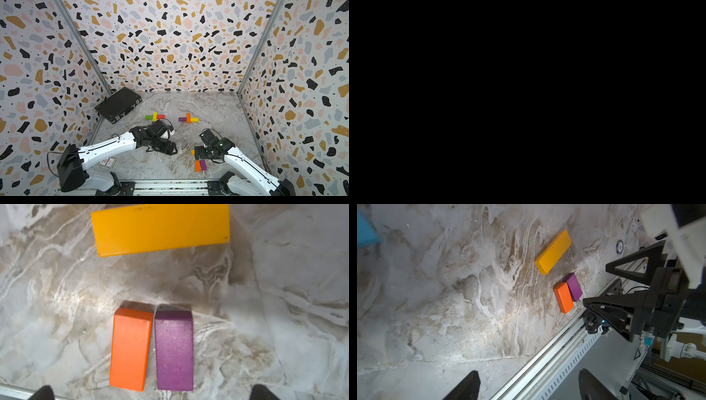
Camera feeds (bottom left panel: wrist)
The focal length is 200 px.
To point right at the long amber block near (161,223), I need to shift 4 millimetres right and 61 millimetres up.
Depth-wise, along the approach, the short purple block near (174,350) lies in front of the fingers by 53 millimetres.
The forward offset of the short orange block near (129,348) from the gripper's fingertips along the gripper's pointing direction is 56 millimetres.
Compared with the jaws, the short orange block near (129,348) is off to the left.
